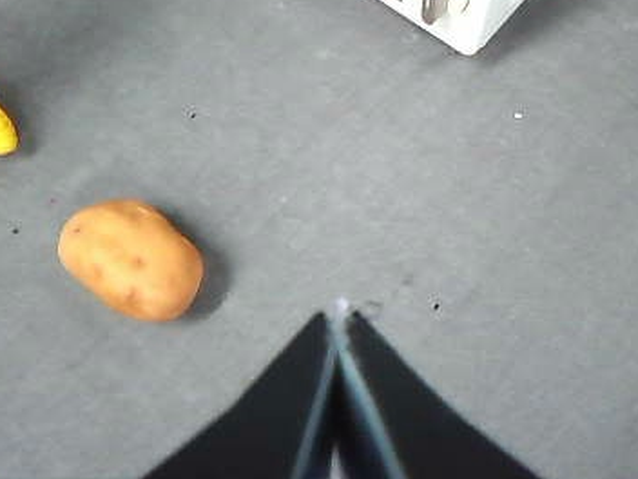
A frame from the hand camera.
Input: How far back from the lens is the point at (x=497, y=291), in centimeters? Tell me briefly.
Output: Depth: 53.3 centimetres.
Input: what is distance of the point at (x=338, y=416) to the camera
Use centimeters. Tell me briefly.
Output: 11.8 centimetres from the camera.
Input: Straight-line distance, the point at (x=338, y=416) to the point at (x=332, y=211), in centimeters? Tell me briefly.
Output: Around 43.6 centimetres.
